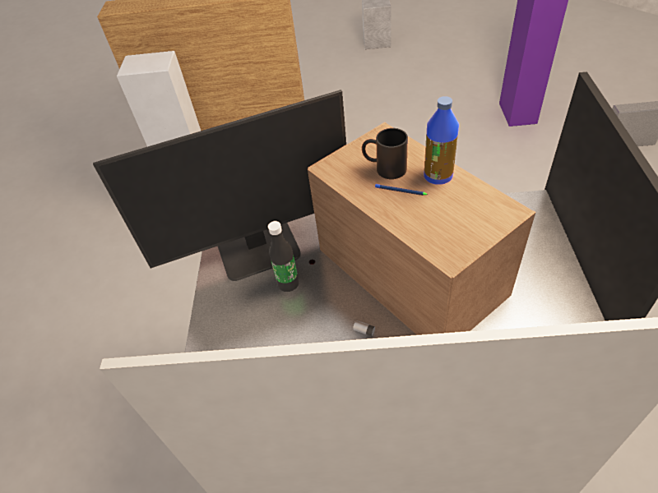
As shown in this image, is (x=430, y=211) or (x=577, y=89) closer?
(x=430, y=211)

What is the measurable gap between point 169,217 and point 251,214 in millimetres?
215

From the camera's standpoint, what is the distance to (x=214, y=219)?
139.0 centimetres

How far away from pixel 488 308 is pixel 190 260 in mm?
1690

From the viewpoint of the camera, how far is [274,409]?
3.494 feet

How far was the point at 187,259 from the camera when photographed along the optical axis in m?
2.60

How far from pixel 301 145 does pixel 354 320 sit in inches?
18.34

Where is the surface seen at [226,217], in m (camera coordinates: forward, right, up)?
(1.400, -0.274, 0.078)

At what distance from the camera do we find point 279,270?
136.2 cm

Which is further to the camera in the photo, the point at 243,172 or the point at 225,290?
the point at 225,290

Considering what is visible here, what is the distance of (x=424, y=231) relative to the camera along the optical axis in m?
1.12

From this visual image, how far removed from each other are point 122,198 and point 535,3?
2.22m

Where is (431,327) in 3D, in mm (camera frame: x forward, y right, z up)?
(1219, 238, -189)

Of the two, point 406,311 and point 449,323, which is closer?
point 449,323

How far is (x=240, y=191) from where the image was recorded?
53.43 inches

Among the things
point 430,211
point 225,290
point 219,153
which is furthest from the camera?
point 225,290

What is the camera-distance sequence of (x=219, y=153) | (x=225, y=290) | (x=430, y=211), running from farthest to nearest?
(x=225, y=290), (x=219, y=153), (x=430, y=211)

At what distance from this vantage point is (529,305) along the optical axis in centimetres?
133.3

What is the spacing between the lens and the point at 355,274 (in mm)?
1406

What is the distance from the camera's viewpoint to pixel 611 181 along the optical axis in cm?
119.8

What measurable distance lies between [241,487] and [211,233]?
0.70 meters

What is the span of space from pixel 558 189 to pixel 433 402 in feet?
2.60

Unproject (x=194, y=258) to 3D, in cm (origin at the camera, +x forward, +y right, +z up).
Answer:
(259.9, -66.7, -5.9)
